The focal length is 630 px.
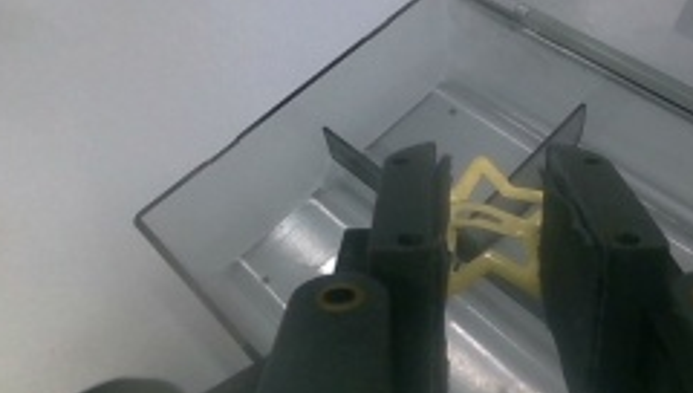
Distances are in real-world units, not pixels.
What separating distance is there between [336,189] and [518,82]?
0.241 feet

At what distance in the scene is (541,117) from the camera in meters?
0.212

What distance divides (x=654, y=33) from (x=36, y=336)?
0.788 ft

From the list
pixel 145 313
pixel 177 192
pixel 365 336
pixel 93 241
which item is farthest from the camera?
pixel 93 241

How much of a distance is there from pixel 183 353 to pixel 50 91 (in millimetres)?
147

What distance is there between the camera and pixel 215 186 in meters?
0.186

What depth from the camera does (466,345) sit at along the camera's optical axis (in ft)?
0.588

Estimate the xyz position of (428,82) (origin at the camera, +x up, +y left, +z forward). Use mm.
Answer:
(42, -31, 229)

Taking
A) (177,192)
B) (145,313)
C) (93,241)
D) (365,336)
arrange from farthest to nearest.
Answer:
(93,241) > (145,313) > (177,192) > (365,336)

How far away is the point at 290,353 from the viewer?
64 mm

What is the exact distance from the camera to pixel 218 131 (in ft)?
0.820

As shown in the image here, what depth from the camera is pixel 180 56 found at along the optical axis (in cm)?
28.0

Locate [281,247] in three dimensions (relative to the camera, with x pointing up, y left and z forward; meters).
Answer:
(-0.016, 0.020, 0.213)

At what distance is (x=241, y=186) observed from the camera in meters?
0.194

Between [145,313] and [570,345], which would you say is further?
[145,313]

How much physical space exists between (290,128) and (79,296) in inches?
3.64

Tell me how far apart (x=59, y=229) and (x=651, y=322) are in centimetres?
22.0

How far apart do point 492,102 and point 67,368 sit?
163mm

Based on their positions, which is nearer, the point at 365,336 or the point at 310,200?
the point at 365,336

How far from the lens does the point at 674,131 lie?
169 millimetres

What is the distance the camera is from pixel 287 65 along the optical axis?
0.262 m

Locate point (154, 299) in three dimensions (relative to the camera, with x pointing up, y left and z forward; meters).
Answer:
(-0.033, 0.061, 0.215)

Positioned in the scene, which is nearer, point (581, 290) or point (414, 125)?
point (581, 290)
